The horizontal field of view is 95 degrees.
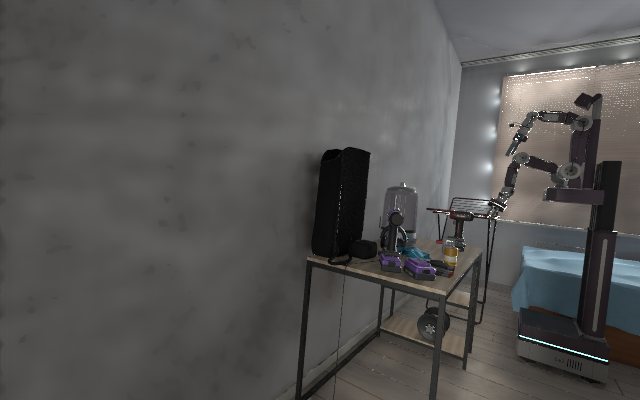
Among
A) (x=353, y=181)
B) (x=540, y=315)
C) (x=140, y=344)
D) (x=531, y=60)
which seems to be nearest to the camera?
(x=140, y=344)

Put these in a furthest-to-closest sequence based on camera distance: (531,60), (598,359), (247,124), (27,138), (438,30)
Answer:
(531,60), (438,30), (598,359), (247,124), (27,138)

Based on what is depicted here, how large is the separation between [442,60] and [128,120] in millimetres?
3259

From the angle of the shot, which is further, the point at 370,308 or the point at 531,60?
the point at 531,60

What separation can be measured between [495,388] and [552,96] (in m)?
3.337

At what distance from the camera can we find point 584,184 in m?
1.890

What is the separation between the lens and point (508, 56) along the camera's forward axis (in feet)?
11.699

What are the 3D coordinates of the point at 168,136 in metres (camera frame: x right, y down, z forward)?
(-0.419, -0.176, 0.819)

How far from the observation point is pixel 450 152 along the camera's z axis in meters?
3.919

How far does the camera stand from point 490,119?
3.818m

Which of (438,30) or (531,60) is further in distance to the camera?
(531,60)

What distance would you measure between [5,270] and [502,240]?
169.37 inches

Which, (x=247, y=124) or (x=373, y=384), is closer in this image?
(x=247, y=124)

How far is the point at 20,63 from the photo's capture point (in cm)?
57.1

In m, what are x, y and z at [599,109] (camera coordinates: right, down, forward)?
(1.752, -0.567, 1.855)

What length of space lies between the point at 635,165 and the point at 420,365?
10.518 feet

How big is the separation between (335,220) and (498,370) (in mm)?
1473

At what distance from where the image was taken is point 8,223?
1.896 ft

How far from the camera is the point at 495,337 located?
7.316 ft

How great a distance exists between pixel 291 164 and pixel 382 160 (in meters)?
0.988

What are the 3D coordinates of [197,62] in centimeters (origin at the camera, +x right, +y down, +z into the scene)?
(-36.0, -40.4, 86.9)

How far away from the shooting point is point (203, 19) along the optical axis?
872 millimetres

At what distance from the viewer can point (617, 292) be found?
201.1cm
